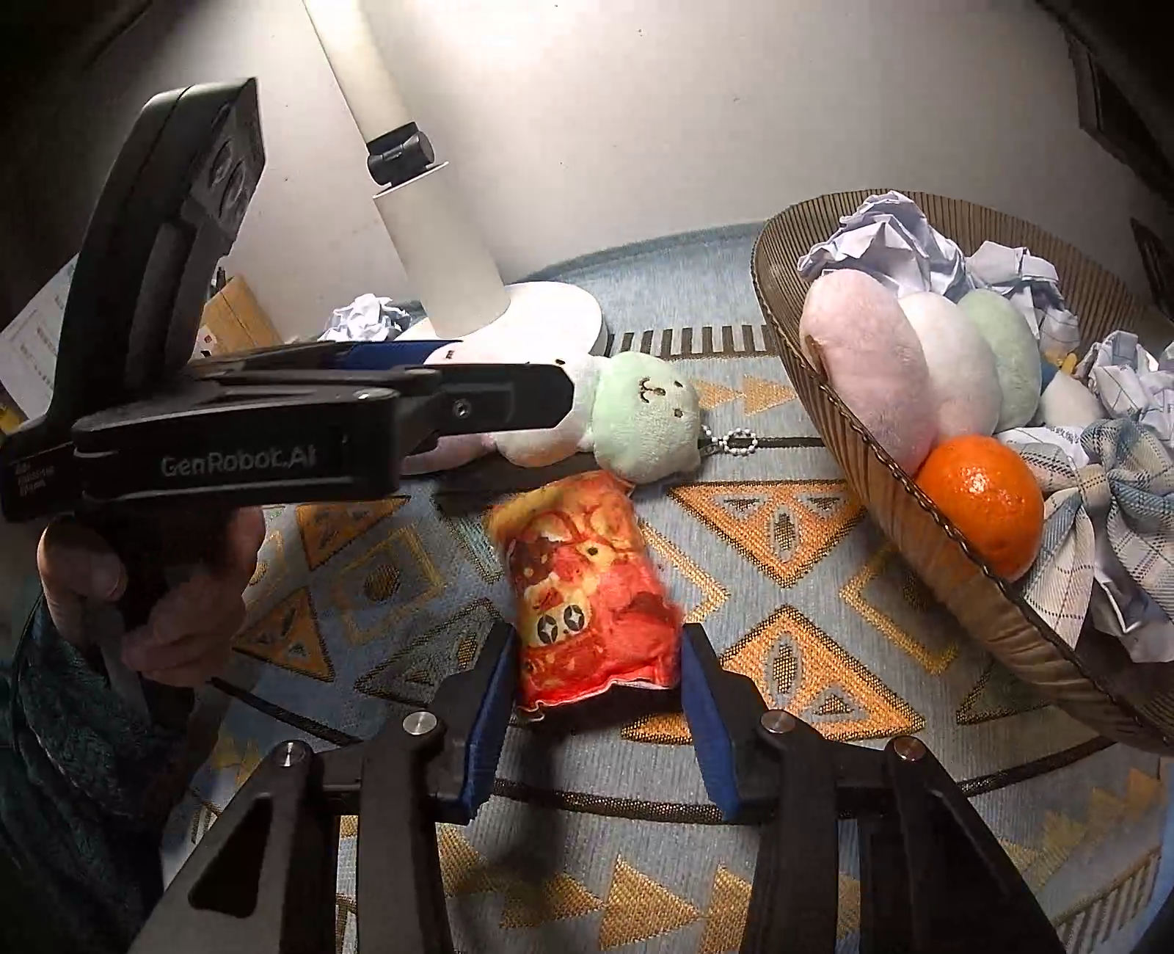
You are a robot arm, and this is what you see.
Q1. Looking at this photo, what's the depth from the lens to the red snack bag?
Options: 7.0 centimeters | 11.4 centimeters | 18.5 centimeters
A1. 11.4 centimeters

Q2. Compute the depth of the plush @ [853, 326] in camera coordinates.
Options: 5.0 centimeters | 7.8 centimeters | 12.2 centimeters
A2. 7.8 centimeters

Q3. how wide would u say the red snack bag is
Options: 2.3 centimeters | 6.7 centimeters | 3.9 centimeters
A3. 3.9 centimeters

